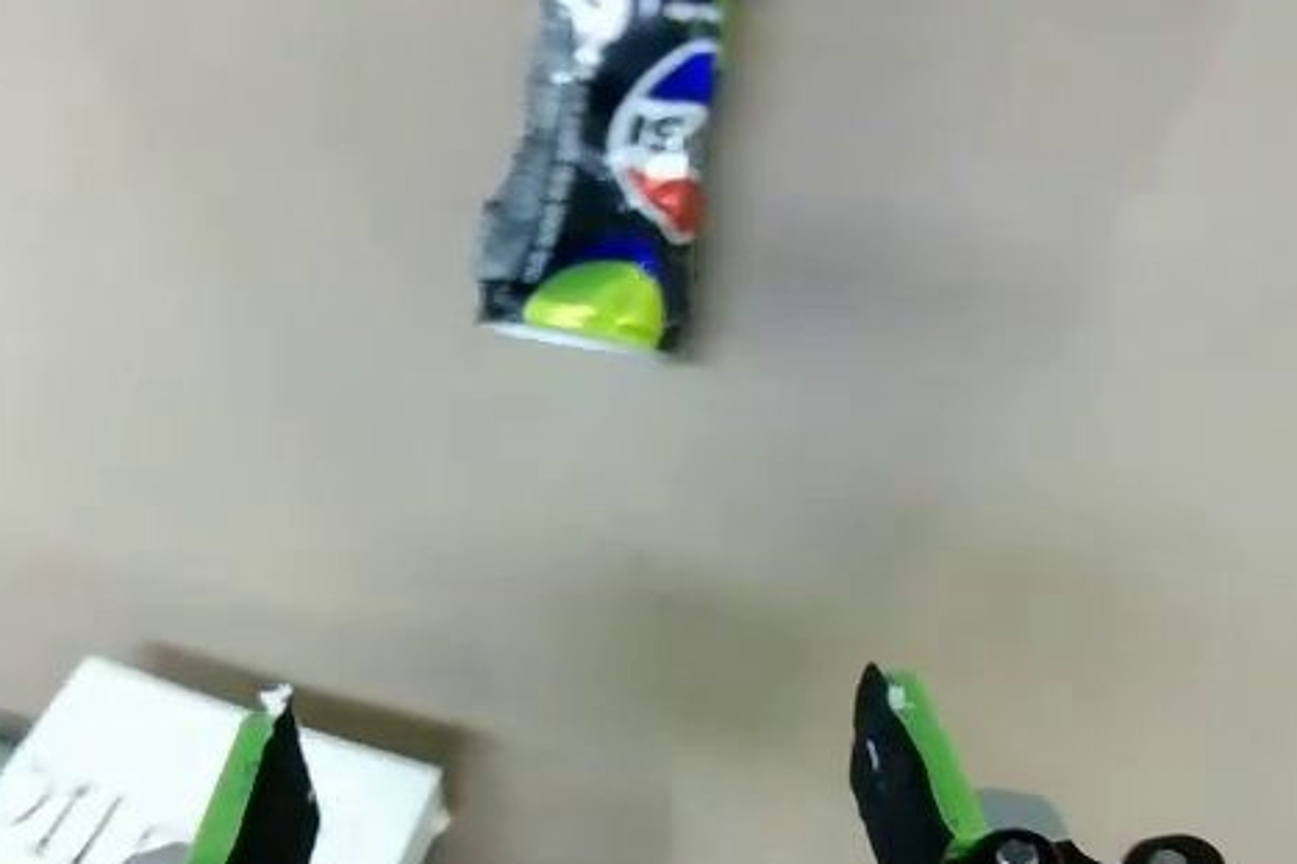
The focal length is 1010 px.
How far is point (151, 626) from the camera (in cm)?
32.2
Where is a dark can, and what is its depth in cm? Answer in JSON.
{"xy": [615, 129], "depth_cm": 22.0}
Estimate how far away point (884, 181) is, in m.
0.240
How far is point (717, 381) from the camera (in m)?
0.258
